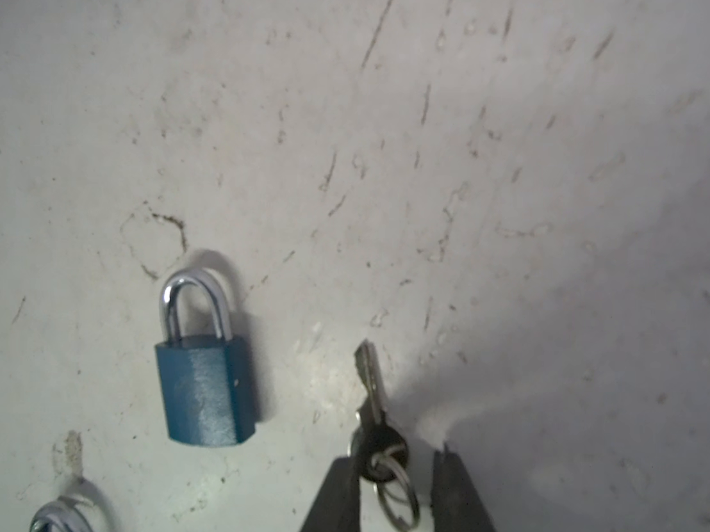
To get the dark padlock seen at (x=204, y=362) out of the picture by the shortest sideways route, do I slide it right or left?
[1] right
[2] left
[2]

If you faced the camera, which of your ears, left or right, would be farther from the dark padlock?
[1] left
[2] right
[1]

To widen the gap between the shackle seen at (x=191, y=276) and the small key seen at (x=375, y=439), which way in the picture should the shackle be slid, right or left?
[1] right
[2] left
[2]

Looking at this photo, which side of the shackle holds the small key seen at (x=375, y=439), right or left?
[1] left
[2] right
[2]

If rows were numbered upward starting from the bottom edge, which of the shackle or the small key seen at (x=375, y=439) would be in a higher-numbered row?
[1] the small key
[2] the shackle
[2]

